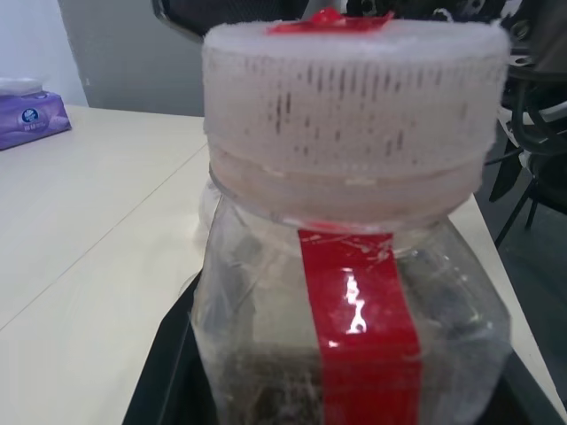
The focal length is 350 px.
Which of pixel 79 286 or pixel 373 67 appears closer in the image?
pixel 373 67

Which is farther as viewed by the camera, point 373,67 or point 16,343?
point 16,343

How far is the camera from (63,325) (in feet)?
0.895

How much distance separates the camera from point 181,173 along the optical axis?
0.494 meters

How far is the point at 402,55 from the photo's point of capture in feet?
0.188

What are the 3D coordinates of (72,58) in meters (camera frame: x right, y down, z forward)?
(-0.501, -0.356, 0.815)

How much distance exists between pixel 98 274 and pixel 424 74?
1.108 ft

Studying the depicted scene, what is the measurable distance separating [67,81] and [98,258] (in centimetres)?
67.1

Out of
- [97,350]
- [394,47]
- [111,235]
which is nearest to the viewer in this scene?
[394,47]

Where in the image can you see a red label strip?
[368,336]

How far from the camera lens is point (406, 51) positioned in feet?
0.189

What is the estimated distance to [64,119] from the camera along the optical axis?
2.141ft

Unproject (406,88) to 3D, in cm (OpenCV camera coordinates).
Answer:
(2.0, -2.1, 6.0)

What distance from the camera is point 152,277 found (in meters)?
0.318

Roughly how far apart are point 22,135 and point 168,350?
0.712 meters

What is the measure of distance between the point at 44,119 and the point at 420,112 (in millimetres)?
740

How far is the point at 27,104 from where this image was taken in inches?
23.65

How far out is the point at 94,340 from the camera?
26.1cm
